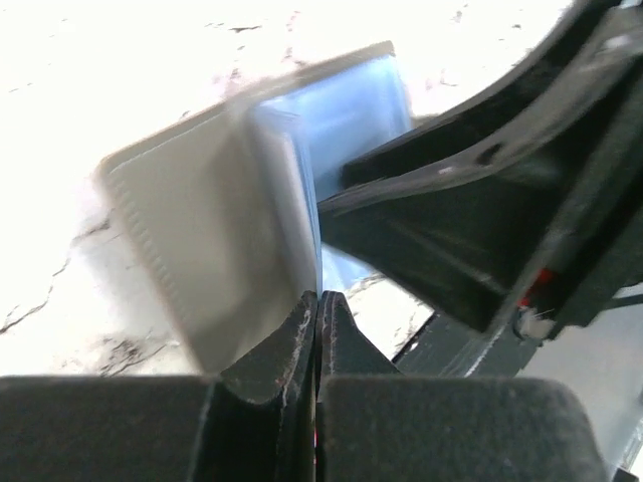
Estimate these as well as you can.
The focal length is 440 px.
distance from camera to pixel (531, 230): 12.3 cm
farther item, pixel (28, 22) vs pixel (622, 195): Pixel (28, 22)
farther one between pixel (221, 69) and pixel (548, 83): Pixel (221, 69)
